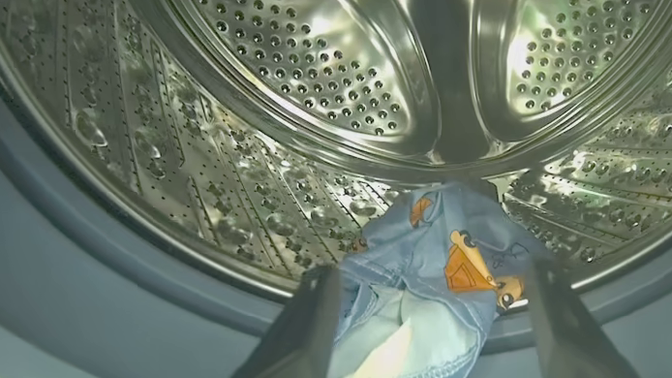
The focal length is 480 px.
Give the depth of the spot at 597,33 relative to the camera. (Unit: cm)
Around 40 cm
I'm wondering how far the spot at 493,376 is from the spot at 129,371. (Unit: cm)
Around 15 cm
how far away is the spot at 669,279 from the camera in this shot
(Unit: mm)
Around 191 mm
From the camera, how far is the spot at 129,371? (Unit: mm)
Around 206 mm
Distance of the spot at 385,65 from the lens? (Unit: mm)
Around 470 mm
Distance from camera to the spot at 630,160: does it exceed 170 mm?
Yes
